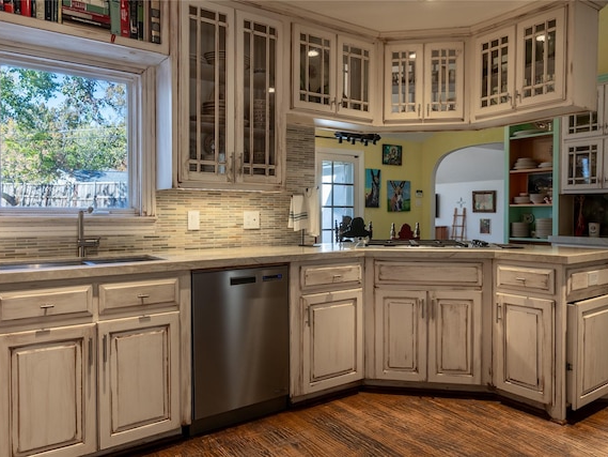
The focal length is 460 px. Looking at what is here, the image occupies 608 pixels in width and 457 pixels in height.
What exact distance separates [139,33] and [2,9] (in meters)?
0.60

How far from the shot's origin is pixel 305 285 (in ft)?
8.63

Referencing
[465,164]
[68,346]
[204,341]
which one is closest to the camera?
[68,346]

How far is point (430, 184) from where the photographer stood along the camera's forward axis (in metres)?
8.37

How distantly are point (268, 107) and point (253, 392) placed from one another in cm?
164

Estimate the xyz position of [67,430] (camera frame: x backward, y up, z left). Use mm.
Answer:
(-1925, -857, 1003)

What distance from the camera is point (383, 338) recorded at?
287 centimetres

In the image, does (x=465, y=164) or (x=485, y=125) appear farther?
(x=465, y=164)

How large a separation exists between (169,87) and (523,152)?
442cm

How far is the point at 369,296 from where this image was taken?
2879mm

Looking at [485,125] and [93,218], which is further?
[485,125]

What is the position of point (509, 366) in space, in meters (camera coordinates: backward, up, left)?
(-2.68, -0.80, -1.19)

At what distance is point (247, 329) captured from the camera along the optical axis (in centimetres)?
242

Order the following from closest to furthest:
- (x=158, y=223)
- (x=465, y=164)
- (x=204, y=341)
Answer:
(x=204, y=341), (x=158, y=223), (x=465, y=164)

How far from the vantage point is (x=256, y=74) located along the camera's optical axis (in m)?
2.73

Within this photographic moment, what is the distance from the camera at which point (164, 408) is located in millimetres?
2176

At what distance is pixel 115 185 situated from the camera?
2.64m

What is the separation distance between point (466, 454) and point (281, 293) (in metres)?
1.19

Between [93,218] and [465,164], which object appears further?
[465,164]

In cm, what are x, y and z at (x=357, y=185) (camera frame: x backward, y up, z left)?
(-739, 69, -86)

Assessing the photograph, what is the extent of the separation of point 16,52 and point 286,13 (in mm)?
1506

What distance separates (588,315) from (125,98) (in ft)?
9.47

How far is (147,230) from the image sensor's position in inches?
104
